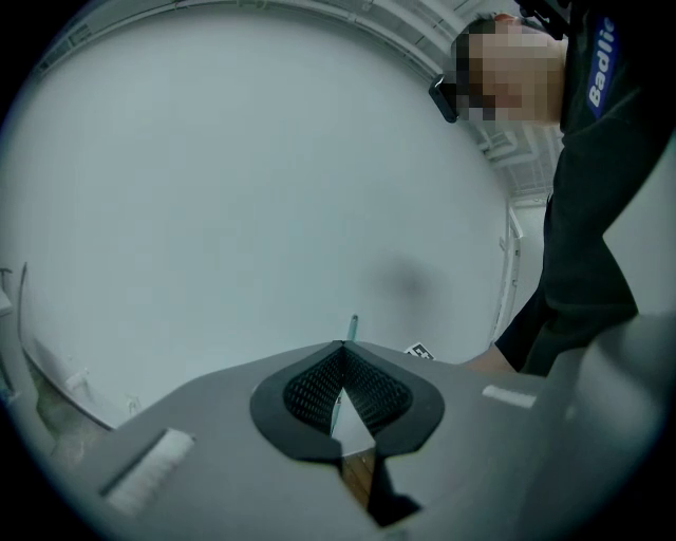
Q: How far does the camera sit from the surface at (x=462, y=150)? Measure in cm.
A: 81.6 cm
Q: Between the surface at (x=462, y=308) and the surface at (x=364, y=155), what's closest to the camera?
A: the surface at (x=364, y=155)
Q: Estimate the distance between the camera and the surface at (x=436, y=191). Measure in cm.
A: 69.1 cm
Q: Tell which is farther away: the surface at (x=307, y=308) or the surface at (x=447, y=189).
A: the surface at (x=447, y=189)
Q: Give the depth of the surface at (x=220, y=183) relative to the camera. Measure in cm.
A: 35.7 cm
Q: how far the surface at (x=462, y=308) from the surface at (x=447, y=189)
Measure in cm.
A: 73.6 cm
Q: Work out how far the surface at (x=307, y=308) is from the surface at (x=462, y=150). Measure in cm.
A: 139.0 cm
